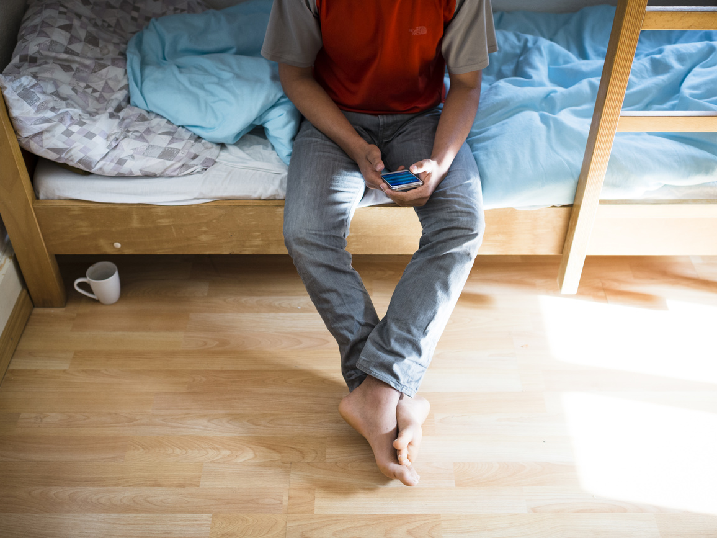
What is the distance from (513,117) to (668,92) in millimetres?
463

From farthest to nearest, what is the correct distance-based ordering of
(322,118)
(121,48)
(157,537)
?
(121,48)
(322,118)
(157,537)

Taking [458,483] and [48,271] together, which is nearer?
[458,483]

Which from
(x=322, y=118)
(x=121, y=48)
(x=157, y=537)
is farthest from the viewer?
(x=121, y=48)

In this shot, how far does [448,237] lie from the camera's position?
4.14ft

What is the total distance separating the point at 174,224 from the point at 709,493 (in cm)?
133

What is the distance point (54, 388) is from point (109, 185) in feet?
1.65

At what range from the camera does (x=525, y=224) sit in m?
1.47

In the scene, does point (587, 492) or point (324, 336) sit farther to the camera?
point (324, 336)

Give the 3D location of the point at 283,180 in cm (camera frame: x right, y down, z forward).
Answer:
(-18, -22, 144)

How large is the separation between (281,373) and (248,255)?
19.8 inches

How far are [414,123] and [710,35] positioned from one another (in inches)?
43.1

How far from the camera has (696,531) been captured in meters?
1.10

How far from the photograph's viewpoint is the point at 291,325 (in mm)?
1556

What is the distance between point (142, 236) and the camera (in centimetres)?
151

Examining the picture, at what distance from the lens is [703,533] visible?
1.09 meters

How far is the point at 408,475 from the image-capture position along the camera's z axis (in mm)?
1110

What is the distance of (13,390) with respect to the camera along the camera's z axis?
1394 millimetres

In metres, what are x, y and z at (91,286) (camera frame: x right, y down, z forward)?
(-0.71, 0.05, 1.57)

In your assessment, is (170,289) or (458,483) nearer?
(458,483)

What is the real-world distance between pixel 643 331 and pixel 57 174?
1.53 meters

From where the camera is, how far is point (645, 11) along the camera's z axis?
1.13 metres

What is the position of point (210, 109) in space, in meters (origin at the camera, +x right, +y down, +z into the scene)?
(-0.38, -0.41, 1.50)
